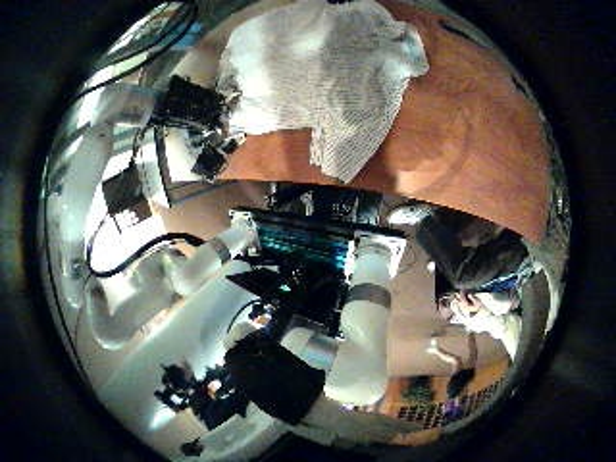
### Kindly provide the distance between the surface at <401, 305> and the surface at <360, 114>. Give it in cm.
169.8cm or so.

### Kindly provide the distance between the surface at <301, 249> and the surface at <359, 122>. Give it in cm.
37.9cm or so.

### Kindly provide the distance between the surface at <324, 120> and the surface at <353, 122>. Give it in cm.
5.0cm or so.

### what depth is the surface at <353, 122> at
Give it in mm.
202mm or so.

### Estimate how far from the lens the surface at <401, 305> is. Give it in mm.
It's about 1205mm away.

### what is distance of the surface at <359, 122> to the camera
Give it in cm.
That's 19.8cm.

